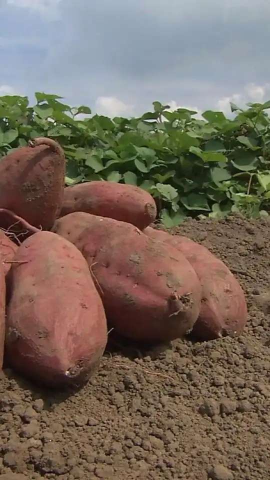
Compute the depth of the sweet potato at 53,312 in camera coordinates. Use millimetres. It's 778 millimetres away.
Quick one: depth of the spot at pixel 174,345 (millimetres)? The spot at pixel 174,345 sits about 863 millimetres away.
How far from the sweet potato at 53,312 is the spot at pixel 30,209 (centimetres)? Approximately 17.6 centimetres.
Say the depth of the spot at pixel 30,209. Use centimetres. Roughly 91.9 centimetres from the viewpoint.
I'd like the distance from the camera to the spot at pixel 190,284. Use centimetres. It's 84.4 centimetres away.
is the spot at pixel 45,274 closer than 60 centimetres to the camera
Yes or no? No.
